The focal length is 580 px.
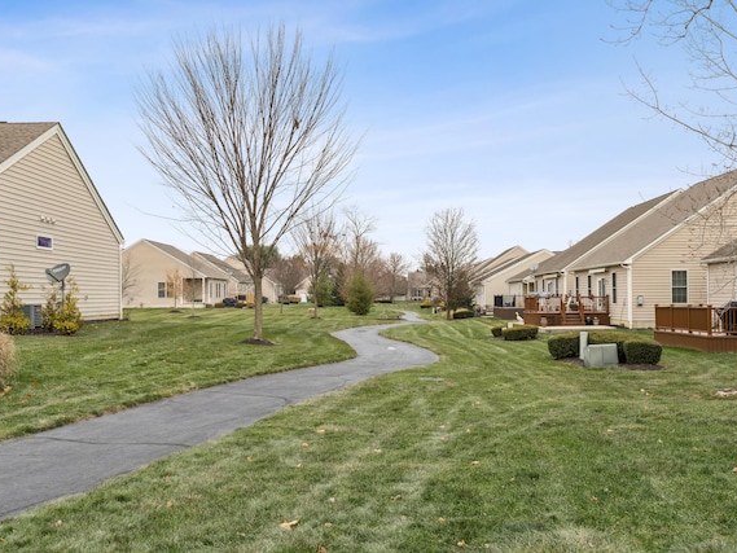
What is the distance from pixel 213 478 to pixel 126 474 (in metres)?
0.87

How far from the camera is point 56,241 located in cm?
1986

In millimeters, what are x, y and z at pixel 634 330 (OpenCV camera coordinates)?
(12268, 2516, 26514)

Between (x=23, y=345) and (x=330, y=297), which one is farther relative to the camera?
(x=330, y=297)

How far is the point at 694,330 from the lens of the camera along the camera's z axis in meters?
19.1

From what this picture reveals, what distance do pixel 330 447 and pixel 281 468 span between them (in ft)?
2.94

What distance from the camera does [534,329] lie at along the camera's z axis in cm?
2387

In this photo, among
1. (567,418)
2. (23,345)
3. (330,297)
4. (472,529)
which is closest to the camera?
(472,529)

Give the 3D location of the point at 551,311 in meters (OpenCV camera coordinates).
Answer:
(9.56, 1.83, 30.11)

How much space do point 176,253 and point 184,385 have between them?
46.6 meters

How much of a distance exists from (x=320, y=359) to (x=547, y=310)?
61.7ft

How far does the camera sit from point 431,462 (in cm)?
565

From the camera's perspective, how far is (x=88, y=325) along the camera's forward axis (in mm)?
20734

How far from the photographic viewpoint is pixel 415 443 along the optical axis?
6507 millimetres

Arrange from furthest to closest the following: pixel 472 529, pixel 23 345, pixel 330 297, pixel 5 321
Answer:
pixel 330 297, pixel 5 321, pixel 23 345, pixel 472 529

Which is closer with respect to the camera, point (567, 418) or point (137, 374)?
point (567, 418)

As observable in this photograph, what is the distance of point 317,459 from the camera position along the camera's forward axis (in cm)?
586

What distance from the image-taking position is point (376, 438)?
22.3 feet

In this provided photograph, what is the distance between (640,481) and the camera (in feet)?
15.8

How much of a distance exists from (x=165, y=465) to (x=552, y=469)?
365 cm

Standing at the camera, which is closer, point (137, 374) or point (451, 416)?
point (451, 416)

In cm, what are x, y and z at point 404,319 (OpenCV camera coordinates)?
(264, 311, 4196)

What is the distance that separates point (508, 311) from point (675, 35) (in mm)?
31599
